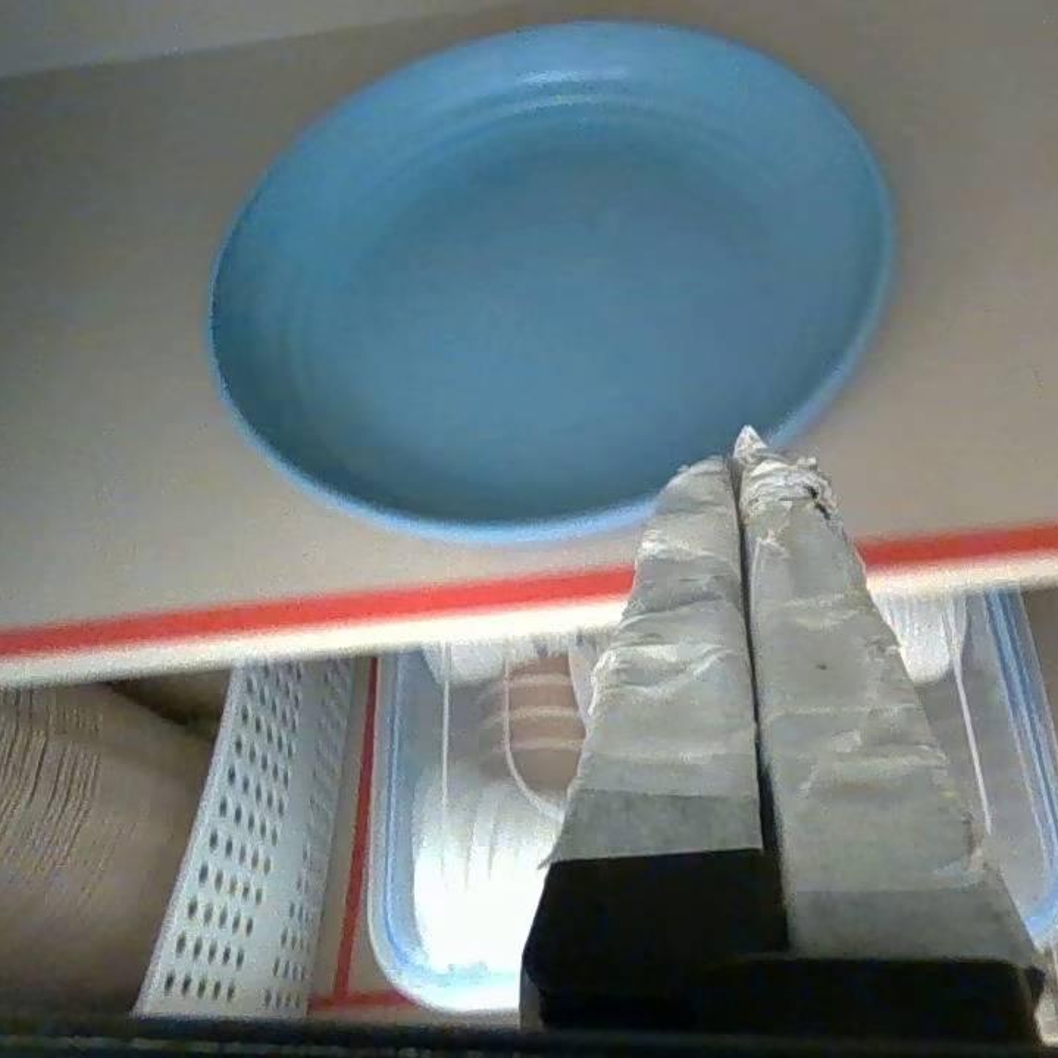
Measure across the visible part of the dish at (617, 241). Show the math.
Real size ≈ 20.1 cm
Opposite edges: (251, 434), (849, 120)
Size in the image = √((849 − 251)² + (434 − 120)²) = 675 px
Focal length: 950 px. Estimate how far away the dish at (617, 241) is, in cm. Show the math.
Depth = focal length × real size / size in the image = 950 × 20.1 / 675 = 28.3 cm
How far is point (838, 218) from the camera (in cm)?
28.5
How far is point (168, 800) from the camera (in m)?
0.474
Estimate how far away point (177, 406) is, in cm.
29.3
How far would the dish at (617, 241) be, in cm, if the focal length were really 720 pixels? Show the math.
Depth = focal length × real size / size in the image = 720 × 20.1 / 675 = 21.4 cm
